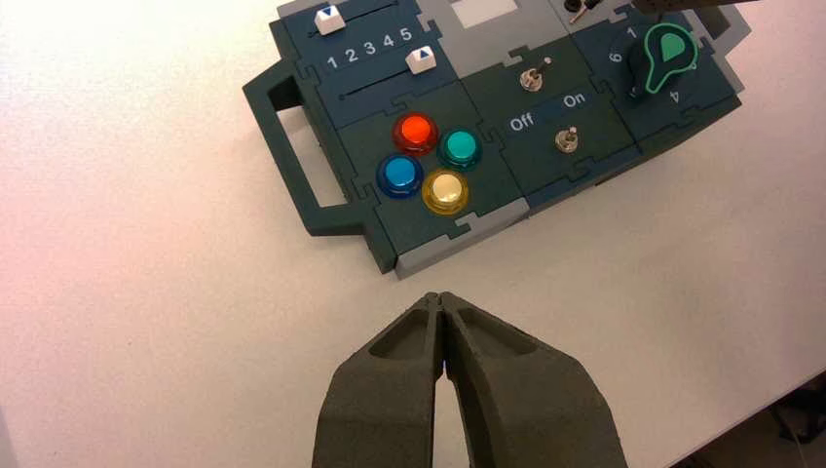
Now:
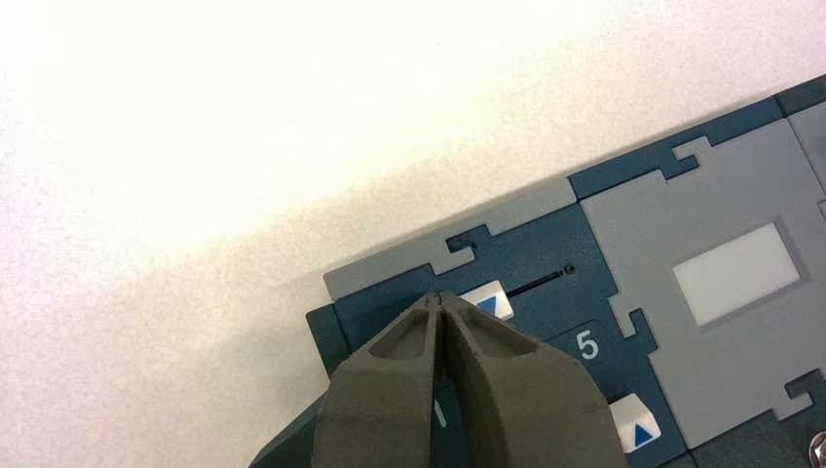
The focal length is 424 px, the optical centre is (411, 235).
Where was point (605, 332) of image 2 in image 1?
[414, 29]
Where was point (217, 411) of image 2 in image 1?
[227, 144]
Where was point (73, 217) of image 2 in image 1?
[139, 46]
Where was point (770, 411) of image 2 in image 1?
[501, 63]
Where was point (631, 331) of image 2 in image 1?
[428, 29]
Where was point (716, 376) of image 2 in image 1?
[473, 48]
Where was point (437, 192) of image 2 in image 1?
hidden
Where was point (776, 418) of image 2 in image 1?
[504, 66]
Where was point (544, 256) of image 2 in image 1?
out of view
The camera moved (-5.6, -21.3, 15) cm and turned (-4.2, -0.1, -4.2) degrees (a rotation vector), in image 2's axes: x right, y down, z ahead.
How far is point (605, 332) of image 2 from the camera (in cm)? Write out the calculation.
Same point in image 1: (414, 29)
Lens distortion: small
Corrected for the turn = (414, 29) rotated by (4.2, 0.1, 4.2) degrees = (432, -10)
Shift in y = -10 - 332 = -342 px
Pixels from centre = -10 - 235 = -245 px
Depth = (focal length * move down - pixels from centre * move ahead) / shift = (424 * (-21.3) - (-245) * 15) / (-342) = (-9031.2 - (-3675)) / (-342) = -5356.2 / (-342) = 15.7 cm
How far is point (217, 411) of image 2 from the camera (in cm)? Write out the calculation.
Same point in image 1: (227, 144)
Lens distortion: small
Corrected for the turn = (227, 144) rotated by (4.2, 0.1, 4.2) degrees = (233, 97)
Shift in y = 97 - 411 = -314 px
Pixels from centre = 97 - 235 = -138 px
Depth = (focal length * move down - pixels from centre * move ahead) / shift = (424 * (-21.3) - (-138) * 15) / (-314) = (-9031.2 - (-2070)) / (-314) = -6961.2 / (-314) = 22.2 cm
